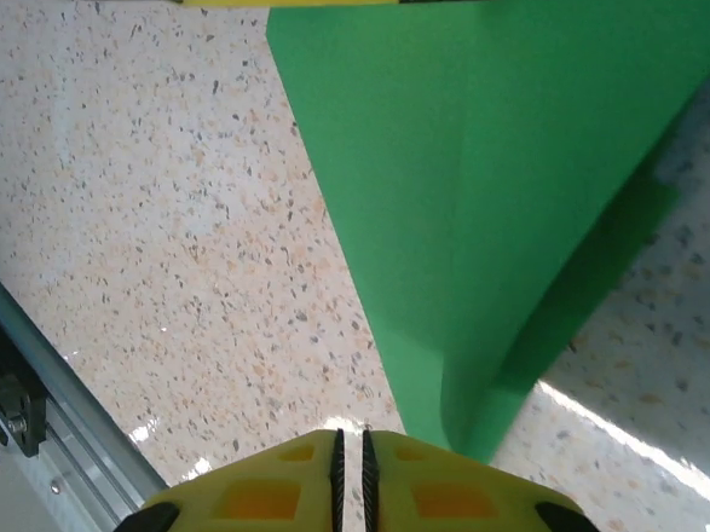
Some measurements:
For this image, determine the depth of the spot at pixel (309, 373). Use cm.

Approximately 15.2 cm.

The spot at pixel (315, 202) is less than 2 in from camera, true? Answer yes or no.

No.

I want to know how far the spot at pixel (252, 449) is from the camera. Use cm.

Approximately 17.9 cm.

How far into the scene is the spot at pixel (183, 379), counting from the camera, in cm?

Approximately 19.8 cm.

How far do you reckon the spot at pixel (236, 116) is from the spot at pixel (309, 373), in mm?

Approximately 84 mm.

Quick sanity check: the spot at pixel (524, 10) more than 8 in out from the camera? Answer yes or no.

No.

